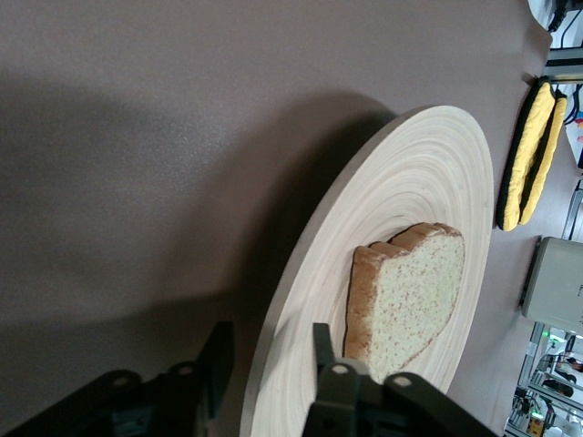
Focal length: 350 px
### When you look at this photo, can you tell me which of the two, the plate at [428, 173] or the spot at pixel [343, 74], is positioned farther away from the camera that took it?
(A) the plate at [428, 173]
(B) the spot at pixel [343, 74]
(A) the plate at [428, 173]

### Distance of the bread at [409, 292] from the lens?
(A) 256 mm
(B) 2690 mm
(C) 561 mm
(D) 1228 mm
(A) 256 mm

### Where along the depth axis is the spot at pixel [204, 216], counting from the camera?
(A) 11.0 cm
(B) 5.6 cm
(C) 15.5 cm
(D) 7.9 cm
(C) 15.5 cm

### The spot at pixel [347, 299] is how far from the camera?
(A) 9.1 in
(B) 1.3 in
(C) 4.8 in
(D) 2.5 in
(A) 9.1 in

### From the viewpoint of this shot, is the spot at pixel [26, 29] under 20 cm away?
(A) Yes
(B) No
(A) Yes

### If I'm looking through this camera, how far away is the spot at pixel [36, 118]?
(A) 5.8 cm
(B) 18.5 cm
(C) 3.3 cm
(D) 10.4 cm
(D) 10.4 cm

